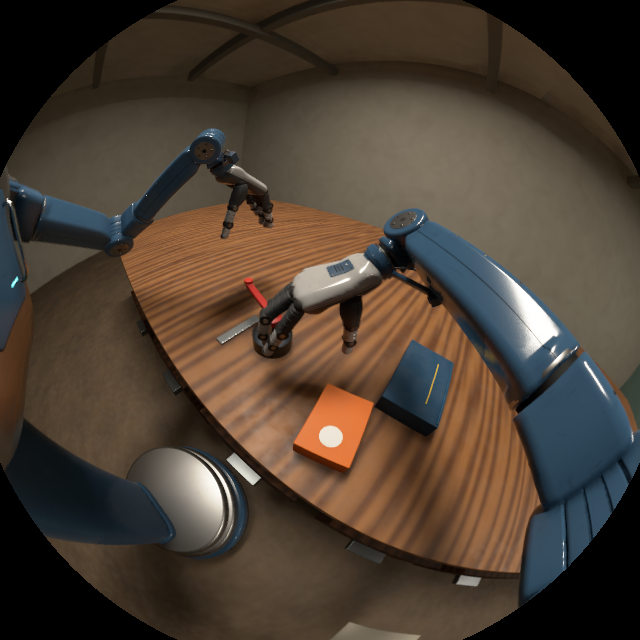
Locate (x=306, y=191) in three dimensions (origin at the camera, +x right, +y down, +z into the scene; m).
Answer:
(-0.308, -2.933, 4.201)

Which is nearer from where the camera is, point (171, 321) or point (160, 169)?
point (171, 321)

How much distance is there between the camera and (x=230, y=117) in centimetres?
351.0

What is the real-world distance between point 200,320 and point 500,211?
405.8 cm

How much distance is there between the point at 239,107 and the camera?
11.311ft

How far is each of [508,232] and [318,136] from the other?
4121 mm

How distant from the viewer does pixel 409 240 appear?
0.853 feet

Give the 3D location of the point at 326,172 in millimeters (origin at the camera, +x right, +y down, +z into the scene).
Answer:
(137, -3108, 3699)

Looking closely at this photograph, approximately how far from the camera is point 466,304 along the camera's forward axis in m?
0.161

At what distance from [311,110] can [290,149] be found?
1118mm

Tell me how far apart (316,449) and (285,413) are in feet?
0.374

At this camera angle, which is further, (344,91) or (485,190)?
(344,91)

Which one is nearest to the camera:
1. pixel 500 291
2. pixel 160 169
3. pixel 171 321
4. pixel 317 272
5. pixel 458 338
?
pixel 500 291

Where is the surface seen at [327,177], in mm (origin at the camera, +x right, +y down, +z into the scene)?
(158, -3003, 3750)

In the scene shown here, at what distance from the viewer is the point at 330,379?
468mm

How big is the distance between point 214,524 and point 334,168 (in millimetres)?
5026

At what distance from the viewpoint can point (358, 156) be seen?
10.362 ft

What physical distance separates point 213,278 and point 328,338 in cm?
50.7

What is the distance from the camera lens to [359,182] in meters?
3.449

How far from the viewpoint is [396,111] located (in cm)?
225.0

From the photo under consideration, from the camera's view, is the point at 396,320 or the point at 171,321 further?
the point at 396,320

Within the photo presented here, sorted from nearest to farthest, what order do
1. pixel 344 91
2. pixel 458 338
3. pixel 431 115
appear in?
1. pixel 458 338
2. pixel 431 115
3. pixel 344 91

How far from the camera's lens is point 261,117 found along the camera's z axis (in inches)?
142.95
